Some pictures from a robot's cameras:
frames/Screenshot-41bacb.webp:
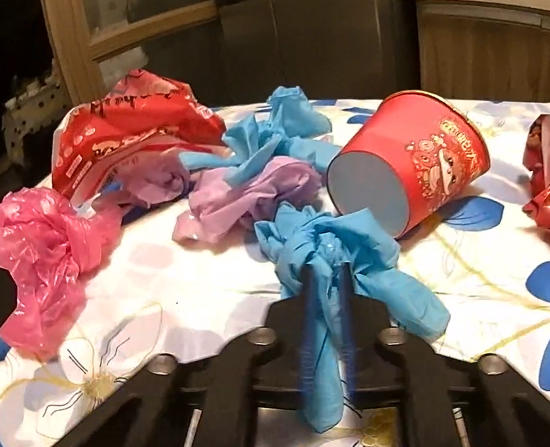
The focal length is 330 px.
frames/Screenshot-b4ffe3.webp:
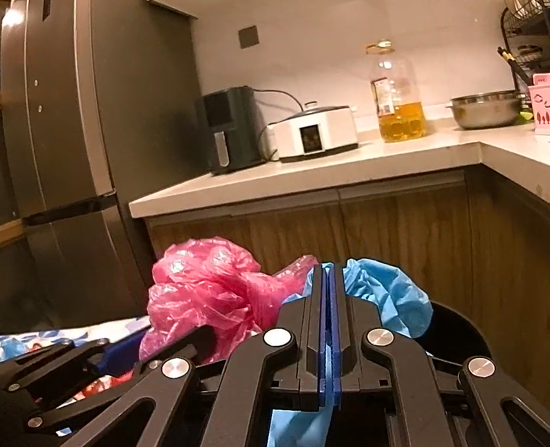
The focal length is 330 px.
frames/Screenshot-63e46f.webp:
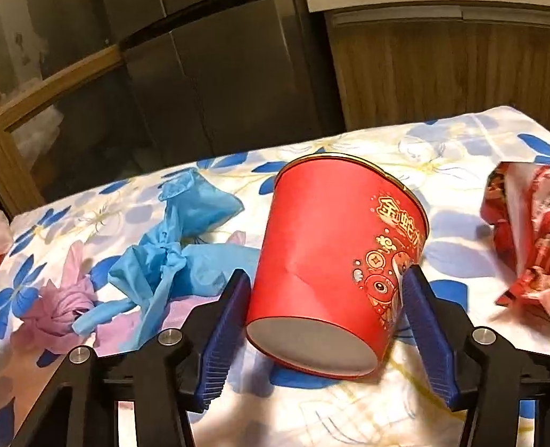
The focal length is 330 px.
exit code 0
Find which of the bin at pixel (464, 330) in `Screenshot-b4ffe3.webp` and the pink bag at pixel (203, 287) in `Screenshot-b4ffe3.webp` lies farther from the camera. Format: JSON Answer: {"value": "bin"}
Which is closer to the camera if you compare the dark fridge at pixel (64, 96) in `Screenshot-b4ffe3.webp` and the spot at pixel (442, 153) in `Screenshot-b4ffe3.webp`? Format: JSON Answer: {"value": "spot at pixel (442, 153) in `Screenshot-b4ffe3.webp`"}
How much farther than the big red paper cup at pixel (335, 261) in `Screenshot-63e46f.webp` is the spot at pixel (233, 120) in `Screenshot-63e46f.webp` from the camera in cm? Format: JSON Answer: {"value_cm": 72.5}
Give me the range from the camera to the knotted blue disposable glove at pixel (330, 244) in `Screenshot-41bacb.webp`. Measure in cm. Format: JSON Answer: {"value_cm": 13.1}
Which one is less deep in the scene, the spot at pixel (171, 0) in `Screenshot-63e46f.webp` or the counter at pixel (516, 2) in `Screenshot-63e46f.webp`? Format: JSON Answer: {"value": "counter at pixel (516, 2) in `Screenshot-63e46f.webp`"}
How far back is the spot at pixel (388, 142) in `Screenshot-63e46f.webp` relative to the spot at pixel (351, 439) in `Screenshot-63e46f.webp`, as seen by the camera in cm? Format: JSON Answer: {"value_cm": 19.6}
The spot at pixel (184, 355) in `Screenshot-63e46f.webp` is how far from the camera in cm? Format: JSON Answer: {"value_cm": 7.8}
